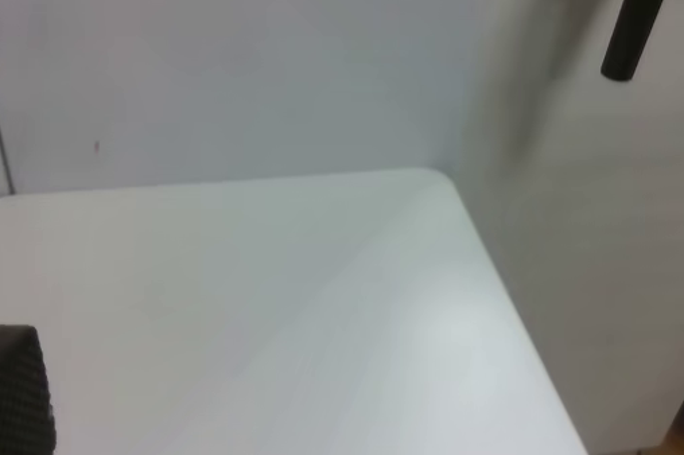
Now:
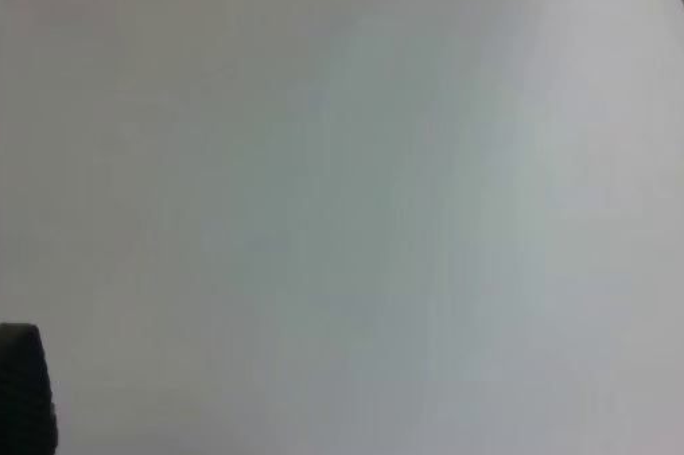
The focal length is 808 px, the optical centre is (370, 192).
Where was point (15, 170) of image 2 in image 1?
out of view
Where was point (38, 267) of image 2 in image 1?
out of view
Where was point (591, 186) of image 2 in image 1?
out of view
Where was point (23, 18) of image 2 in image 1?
out of view
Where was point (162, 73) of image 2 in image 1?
[62, 453]
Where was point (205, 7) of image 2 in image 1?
[107, 379]
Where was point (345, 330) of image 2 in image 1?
out of view
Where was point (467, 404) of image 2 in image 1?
out of view
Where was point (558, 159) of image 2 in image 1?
out of view
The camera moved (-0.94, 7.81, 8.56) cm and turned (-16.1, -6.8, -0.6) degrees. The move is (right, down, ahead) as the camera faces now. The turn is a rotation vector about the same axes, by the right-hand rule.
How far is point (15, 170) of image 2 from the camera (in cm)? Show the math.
In image 1: out of view, so can't triangulate
Depth by eye ~ 41.8 cm
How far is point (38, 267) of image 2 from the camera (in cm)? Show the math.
In image 1: out of view, so can't triangulate
Depth by eye ~ 38.2 cm
